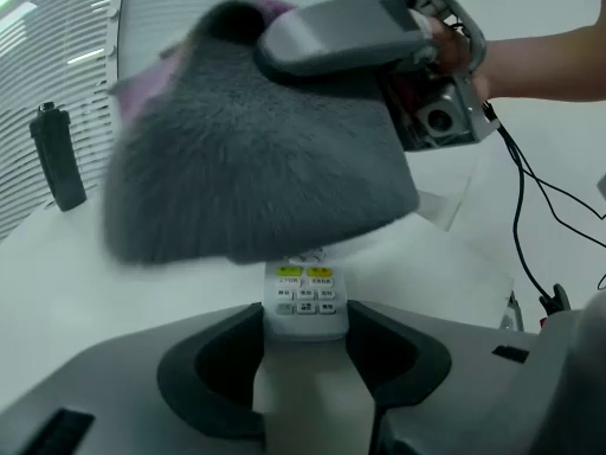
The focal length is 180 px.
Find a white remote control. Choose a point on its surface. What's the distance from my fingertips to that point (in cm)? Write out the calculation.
Where the fingertips would meet: pixel (314, 304), depth ~ 11.0 cm
White remote control: pixel (303, 298), depth ~ 7.2 cm
Ahead = object depth - fingertip depth = 7.2 - 11.0 = -3.8 cm
Right of the fingertips ~ -0.7 cm
Down from the fingertips ~ -2.1 cm
Distance = sqrt(ahead**2 + right**2 + down**2) = sqrt((-3.8)**2 + (-0.7)**2 + (-2.1)**2) = 4.4 cm
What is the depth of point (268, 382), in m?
0.07
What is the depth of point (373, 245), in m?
0.16
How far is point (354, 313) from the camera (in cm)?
6.4
